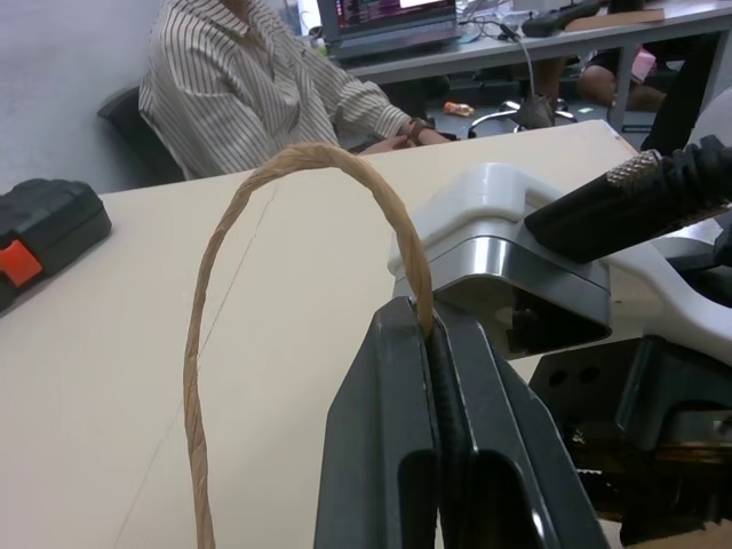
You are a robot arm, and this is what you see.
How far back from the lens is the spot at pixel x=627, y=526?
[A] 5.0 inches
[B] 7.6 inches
A
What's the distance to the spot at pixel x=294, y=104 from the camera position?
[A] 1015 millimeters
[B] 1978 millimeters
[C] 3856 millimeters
A
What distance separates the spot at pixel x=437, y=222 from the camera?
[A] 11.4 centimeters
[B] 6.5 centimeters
A
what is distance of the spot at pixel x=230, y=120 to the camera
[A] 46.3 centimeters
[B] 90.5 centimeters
B
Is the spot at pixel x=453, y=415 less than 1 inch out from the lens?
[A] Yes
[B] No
B
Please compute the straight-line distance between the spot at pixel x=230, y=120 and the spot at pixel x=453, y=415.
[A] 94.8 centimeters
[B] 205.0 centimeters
A
